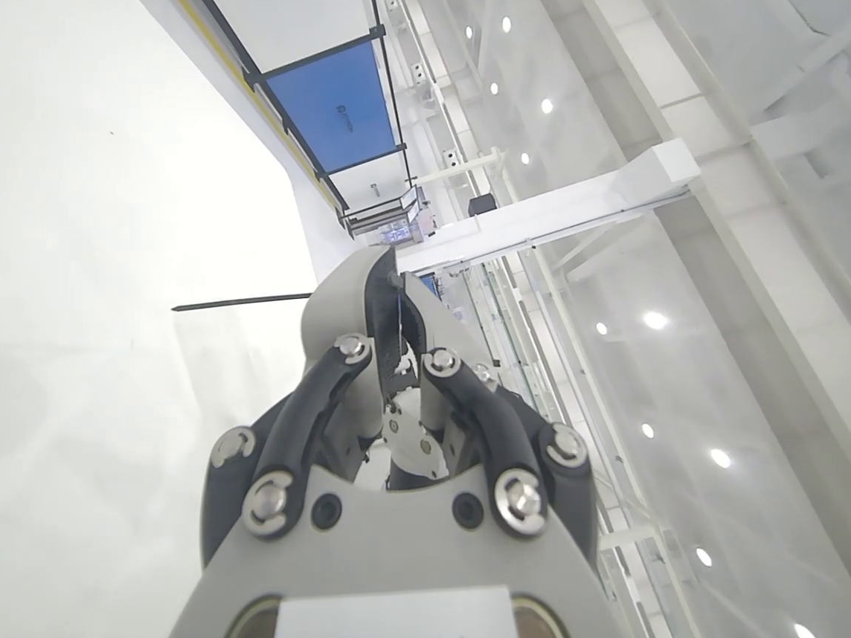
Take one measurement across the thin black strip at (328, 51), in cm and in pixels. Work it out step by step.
Actual size ≈ 97.3 cm
Edge pixels: (251, 83), (384, 29)
Size in the image = √((384 − 251)² + (83 − 29)²) = 144 px
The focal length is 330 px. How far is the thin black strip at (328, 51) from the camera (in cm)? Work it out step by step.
Depth = focal length × actual size ÷ size in the image = 330 × 97.3 ÷ 144 = 223.0 cm
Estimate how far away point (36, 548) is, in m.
0.144
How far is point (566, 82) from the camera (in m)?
3.703
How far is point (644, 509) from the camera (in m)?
4.099
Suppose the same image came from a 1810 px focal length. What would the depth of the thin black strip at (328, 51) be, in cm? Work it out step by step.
Depth = focal length × actual size ÷ size in the image = 1810 × 97.3 ÷ 144 = 1223.0 cm
